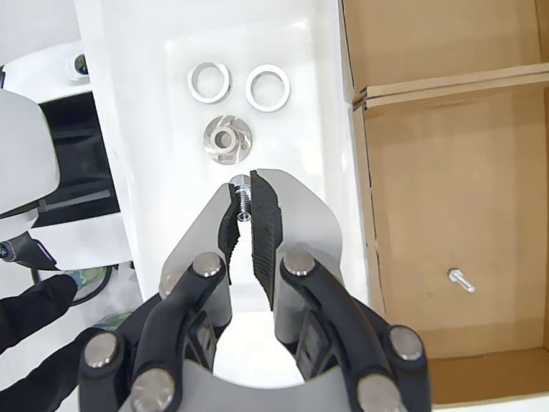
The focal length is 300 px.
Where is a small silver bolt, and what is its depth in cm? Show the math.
Location: (454, 273)
Edges: (449, 271), (475, 288)
Span in pixels = √((475 - 449)² + (288 - 271)²) = 31 px
True span ≈ 3.5 cm
Distance = focal length · true span / span in pixels = 300 · 3.5 / 31 = 33.9 cm
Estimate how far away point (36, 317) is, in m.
0.94
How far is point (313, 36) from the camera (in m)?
0.32
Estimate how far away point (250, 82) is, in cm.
32.3
